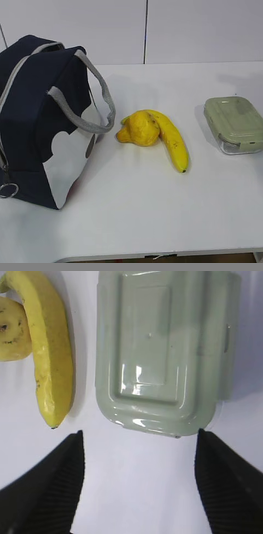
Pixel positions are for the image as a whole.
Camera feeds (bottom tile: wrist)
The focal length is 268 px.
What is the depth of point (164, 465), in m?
0.270
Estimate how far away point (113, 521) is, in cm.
30.7
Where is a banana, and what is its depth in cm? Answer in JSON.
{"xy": [47, 354], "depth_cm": 27.3}
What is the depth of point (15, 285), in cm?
28.8
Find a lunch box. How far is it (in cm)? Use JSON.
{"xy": [164, 354], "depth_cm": 18.9}
